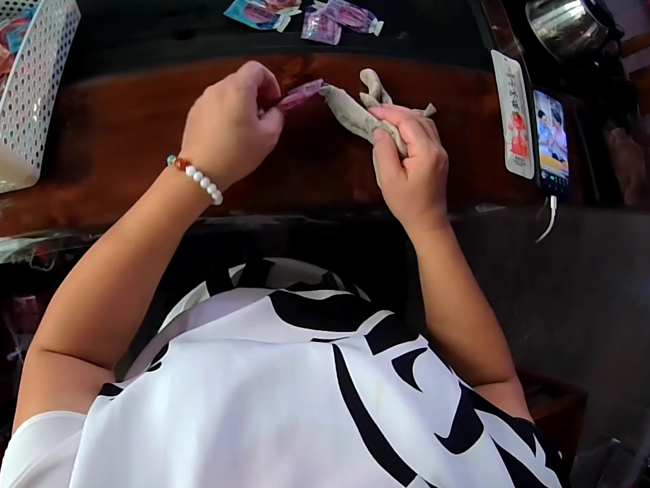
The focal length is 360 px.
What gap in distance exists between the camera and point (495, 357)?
33.8 centimetres

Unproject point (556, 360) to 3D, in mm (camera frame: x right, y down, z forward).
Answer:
(1070, 484, 1321)

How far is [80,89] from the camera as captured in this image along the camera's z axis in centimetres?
35.9

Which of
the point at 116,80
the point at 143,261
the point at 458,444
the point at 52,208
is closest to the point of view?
the point at 458,444

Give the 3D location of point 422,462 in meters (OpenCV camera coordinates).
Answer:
(0.066, 0.132, 0.187)

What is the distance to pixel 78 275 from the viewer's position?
233 mm

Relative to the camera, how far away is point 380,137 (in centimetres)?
35.0

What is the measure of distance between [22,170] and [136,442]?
29.8cm

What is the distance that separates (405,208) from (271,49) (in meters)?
0.25

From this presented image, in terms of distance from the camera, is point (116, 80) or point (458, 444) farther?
point (116, 80)

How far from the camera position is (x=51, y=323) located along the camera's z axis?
8.53 inches

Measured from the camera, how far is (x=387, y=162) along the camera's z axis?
1.112 ft

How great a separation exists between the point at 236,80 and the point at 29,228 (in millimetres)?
290

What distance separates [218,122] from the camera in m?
0.27

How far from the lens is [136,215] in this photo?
0.26 m

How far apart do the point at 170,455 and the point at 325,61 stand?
1.350 ft

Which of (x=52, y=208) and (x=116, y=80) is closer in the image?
(x=52, y=208)

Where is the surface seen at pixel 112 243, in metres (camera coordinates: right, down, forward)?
(-0.165, -0.004, 0.246)

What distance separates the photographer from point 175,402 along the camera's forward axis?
0.18 m

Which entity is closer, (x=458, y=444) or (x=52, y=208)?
(x=458, y=444)

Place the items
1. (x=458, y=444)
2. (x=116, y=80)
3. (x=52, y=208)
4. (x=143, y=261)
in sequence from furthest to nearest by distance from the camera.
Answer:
(x=116, y=80) > (x=52, y=208) > (x=143, y=261) > (x=458, y=444)

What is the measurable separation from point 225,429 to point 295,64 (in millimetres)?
378

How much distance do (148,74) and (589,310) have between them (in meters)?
1.78
